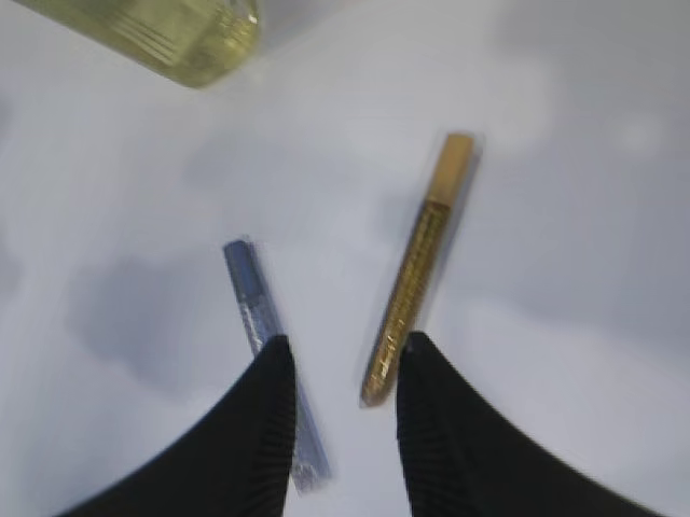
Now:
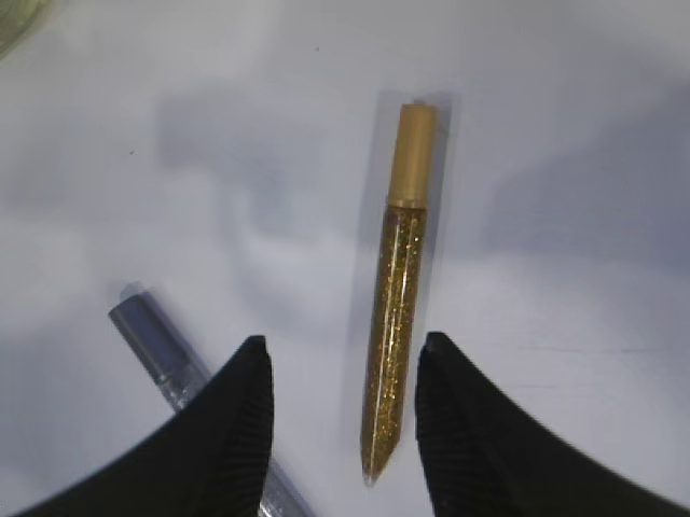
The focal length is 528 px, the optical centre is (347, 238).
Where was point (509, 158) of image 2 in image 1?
[521, 184]
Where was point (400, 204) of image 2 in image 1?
[432, 199]
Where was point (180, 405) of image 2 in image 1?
[248, 321]
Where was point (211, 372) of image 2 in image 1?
[277, 309]
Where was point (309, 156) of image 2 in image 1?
[381, 164]
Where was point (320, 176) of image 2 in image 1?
[385, 178]
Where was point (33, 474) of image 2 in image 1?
[137, 365]
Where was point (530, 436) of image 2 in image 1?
on the gripper
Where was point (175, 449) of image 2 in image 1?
on the gripper
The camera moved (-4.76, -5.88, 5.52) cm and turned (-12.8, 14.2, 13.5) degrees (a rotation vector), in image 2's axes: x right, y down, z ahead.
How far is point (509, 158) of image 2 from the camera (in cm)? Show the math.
Same point in image 1: (521, 184)
Lens distortion: small
With the camera's turn undone = (521, 184) rotated by (12.8, -14.2, -13.5) degrees = (359, 41)
Disparity in x = 359 − 509 = -150 px
Pixels from centre = 359 − 347 = 12 px
Depth = (focal length × move right − pixels from centre × move ahead) / disparity = (528 × (-4.76) − 12 × 5.52) / (-150) = (-2513.28 − 66.24) / (-150) = -2579.52 / (-150) = 17.2 cm
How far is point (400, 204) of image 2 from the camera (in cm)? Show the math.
Same point in image 1: (432, 199)
Lens distortion: small
With the camera's turn undone = (432, 199) rotated by (12.8, -14.2, -13.5) degrees = (276, 73)
Disparity in y = 73 − 204 = -131 px
Pixels from centre = 73 − 238 = -165 px
Depth = (focal length × move down − pixels from centre × move ahead) / disparity = (528 × (-5.88) − (-165) × 5.52) / (-131) = (-3104.64 − (-910.8)) / (-131) = -2193.84 / (-131) = 16.7 cm
